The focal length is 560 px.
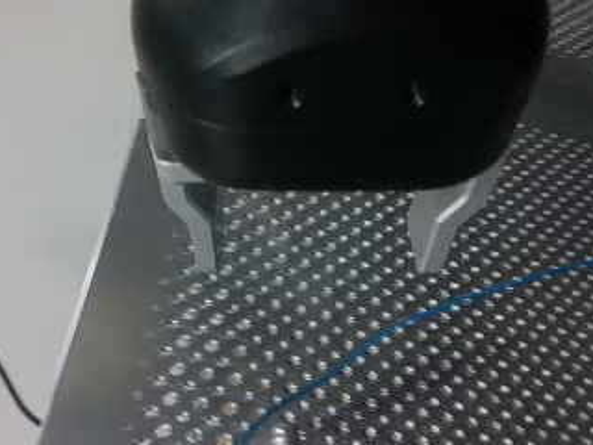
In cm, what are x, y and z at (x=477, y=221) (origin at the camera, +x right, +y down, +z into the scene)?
(16.3, -0.1, 51.6)

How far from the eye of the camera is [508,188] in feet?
1.792

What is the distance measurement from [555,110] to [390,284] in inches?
12.23

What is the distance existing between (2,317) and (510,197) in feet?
1.447

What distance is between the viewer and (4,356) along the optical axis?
352 millimetres

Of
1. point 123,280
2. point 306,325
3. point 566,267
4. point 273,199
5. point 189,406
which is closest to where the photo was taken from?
point 189,406

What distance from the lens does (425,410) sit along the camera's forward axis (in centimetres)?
41.5

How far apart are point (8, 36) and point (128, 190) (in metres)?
0.181

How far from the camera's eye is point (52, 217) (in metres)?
0.404

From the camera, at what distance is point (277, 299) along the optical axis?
1.381 ft

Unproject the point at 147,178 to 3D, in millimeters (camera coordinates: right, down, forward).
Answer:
(-117, -34, 437)

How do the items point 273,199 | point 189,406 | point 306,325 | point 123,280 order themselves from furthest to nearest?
point 273,199 → point 306,325 → point 123,280 → point 189,406

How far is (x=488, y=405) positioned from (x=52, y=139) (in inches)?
15.48

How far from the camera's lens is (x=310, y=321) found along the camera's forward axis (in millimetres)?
421

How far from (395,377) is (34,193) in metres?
0.300

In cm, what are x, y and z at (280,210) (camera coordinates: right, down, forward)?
(-1.3, -1.0, 45.9)

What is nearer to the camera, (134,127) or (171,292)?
(171,292)

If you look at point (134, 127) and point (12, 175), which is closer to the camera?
point (12, 175)

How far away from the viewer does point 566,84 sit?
648 millimetres

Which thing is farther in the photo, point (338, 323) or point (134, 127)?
point (134, 127)

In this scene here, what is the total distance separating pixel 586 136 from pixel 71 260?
0.531 meters

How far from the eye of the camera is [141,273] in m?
0.399

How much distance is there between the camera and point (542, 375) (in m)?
0.459
